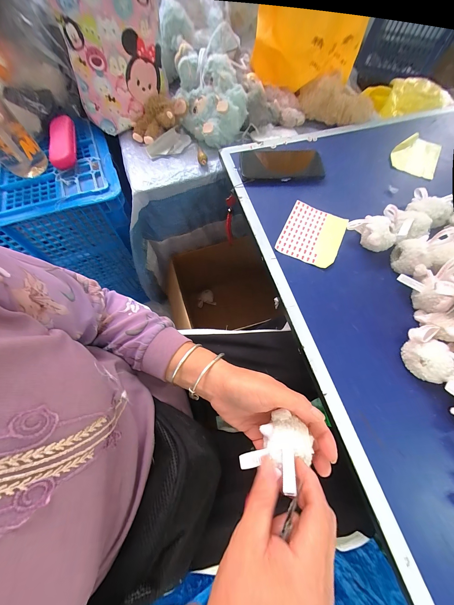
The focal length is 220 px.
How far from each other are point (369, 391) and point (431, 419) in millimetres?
77

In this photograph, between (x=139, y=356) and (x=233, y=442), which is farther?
(x=233, y=442)

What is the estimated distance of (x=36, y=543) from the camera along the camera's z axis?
0.147m

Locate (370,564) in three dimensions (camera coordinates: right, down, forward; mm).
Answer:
(354, 646, 547)

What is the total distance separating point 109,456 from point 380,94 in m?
1.240

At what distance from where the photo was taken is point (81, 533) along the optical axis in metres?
0.171

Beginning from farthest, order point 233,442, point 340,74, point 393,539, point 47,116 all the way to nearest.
1. point 340,74
2. point 47,116
3. point 233,442
4. point 393,539

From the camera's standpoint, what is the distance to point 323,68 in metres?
0.504

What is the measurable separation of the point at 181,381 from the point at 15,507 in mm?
166

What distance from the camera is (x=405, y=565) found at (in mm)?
228

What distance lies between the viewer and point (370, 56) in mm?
1013

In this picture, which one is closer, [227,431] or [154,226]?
[227,431]

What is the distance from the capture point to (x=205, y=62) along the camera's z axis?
51.9 cm

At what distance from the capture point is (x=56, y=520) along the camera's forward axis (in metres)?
0.159

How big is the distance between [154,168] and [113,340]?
0.391m

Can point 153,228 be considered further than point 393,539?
Yes

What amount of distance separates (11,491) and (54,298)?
0.165 m

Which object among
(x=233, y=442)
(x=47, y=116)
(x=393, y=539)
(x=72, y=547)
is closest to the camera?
(x=72, y=547)

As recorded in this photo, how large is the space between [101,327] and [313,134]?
1.905 ft

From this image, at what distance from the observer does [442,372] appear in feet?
0.887

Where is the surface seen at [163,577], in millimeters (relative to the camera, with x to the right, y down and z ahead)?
(-74, 321, 258)

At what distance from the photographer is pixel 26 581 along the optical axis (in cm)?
13.9

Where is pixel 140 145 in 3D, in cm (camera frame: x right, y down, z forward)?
(-19.7, -35.8, 50.4)
